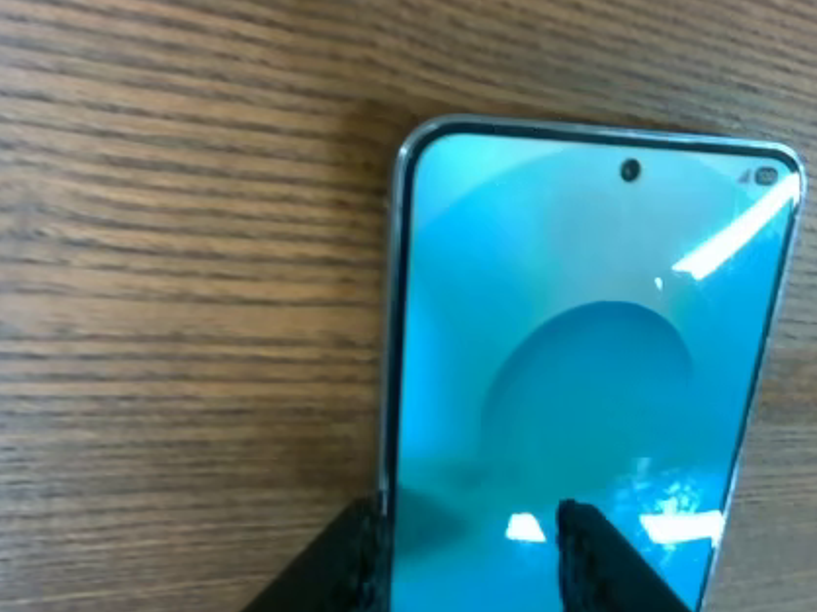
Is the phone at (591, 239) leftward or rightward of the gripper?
Right

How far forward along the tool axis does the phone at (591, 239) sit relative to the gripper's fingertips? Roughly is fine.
2 cm

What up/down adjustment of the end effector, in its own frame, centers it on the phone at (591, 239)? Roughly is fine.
4 cm up

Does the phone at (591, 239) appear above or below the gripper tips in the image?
Above

